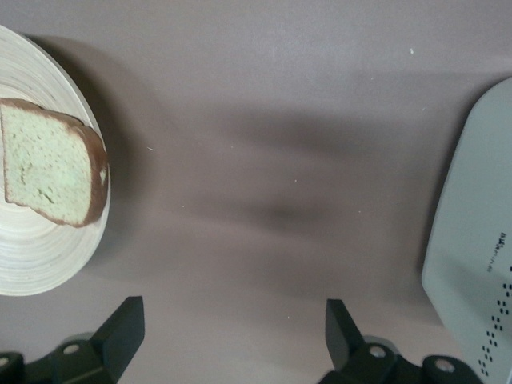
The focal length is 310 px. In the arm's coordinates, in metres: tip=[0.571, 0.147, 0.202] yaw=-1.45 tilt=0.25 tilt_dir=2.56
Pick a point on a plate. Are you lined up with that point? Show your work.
Plate: at (41, 256)
Going straight down, the gripper lands at: (276, 191)
Gap right in the image ≈ -0.308 m
Gap up in the image ≈ -0.094 m
Image right, in the arm's axes = (cos(yaw), sin(yaw)) = (cos(-1.45), sin(-1.45)) = (0.121, -0.993)
Image up, in the arm's axes = (-sin(yaw), cos(yaw)) = (0.993, 0.121)
Move = gap right · image right + gap up · image up = -0.308 · (0.121, -0.993) + (-0.094) · (0.993, 0.121) = (-0.131, 0.294) m
Target = tip + move = (0.571, 0.147) + (-0.131, 0.294) = (0.440, 0.441) m
Length of the move = √((-0.131)² + 0.294²) = 0.322 m
Lined up (within 0.02 m)? 0.322 ≥ 0.02, so no
